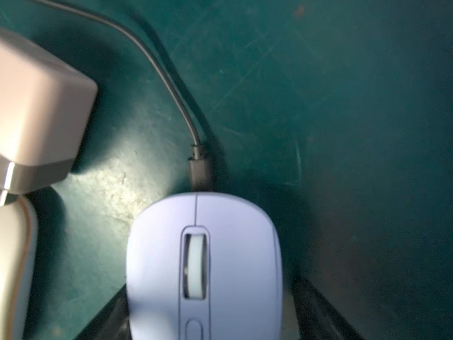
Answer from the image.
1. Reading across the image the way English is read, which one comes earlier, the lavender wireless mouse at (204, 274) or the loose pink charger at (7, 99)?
the loose pink charger
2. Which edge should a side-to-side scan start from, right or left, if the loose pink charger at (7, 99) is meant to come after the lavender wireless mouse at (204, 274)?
right
